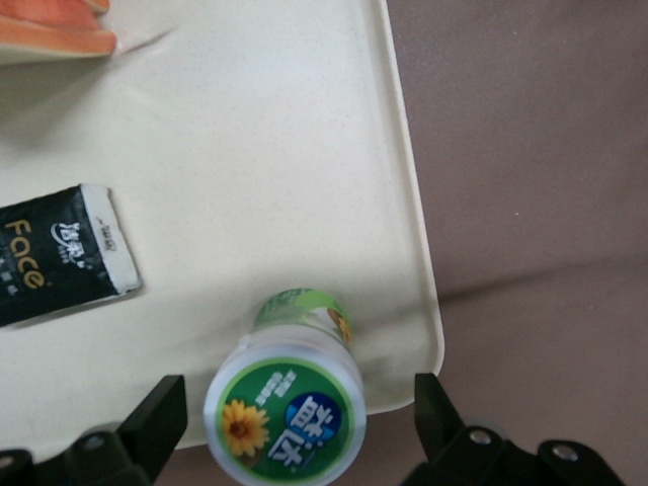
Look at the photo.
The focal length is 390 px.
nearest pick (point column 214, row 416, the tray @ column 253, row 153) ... point column 214, row 416
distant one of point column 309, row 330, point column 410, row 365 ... point column 410, row 365
